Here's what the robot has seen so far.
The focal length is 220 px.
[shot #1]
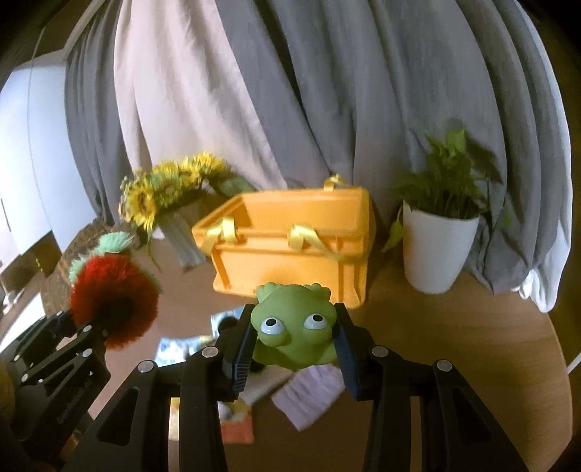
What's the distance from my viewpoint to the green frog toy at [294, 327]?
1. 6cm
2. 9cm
2. 9cm
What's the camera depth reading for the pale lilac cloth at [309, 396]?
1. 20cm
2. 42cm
1. 20cm
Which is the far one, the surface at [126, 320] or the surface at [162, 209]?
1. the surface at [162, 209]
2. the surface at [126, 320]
1. the surface at [162, 209]
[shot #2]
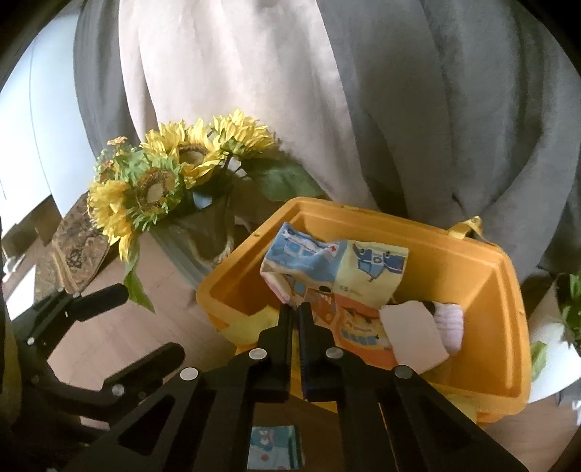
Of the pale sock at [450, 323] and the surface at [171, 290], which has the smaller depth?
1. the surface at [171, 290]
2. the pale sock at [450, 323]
2. the pale sock at [450, 323]
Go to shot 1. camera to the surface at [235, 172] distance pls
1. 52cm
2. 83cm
1. 52cm
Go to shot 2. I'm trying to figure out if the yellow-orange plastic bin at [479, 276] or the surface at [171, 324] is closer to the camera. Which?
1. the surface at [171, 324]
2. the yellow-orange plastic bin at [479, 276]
2. the yellow-orange plastic bin at [479, 276]
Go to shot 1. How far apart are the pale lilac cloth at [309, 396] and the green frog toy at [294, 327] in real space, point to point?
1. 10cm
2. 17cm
2. 17cm
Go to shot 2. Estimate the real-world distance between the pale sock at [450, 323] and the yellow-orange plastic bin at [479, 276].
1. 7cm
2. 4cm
1. 7cm
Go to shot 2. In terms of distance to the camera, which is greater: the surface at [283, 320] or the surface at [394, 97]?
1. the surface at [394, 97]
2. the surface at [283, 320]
1. the surface at [394, 97]
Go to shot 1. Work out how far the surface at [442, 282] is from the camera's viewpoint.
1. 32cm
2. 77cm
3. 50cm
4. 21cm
1. 32cm
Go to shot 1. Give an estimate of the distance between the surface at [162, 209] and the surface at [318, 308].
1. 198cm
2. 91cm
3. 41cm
3. 41cm
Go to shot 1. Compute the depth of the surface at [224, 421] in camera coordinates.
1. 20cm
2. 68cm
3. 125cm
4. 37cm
1. 20cm
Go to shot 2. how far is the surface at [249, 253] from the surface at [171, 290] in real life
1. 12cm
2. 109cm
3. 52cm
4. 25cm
4. 25cm
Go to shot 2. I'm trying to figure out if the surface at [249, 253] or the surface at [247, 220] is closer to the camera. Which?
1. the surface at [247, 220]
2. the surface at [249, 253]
2. the surface at [249, 253]
